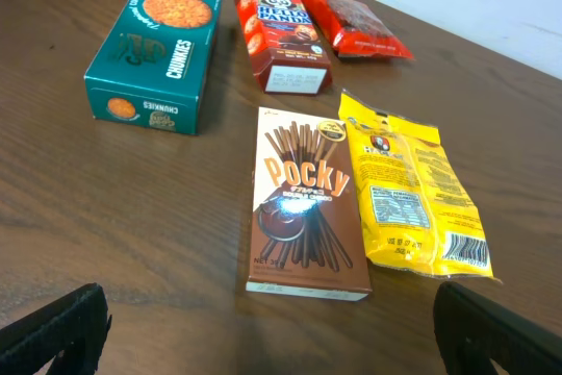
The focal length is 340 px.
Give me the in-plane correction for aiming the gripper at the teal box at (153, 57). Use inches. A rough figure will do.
Slide 3in to the left and 2in up.
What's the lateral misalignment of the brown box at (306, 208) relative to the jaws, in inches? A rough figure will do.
1in to the right, approximately.
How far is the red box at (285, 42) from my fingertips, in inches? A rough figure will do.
approx 11in
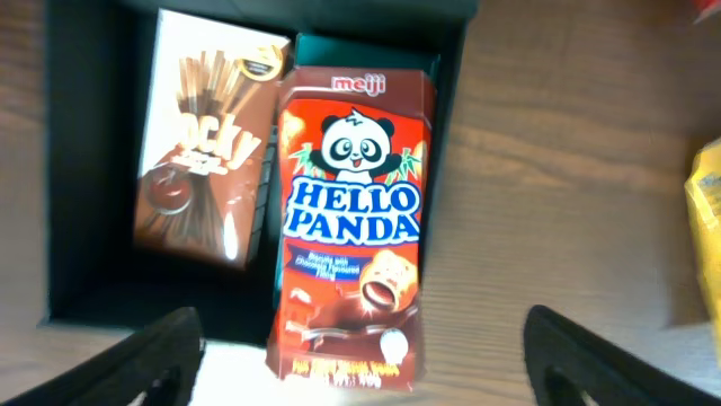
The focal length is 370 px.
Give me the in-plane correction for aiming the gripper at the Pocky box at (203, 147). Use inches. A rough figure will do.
Slide 4in to the left and 0in up.
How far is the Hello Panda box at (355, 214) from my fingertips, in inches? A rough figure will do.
approx 4in
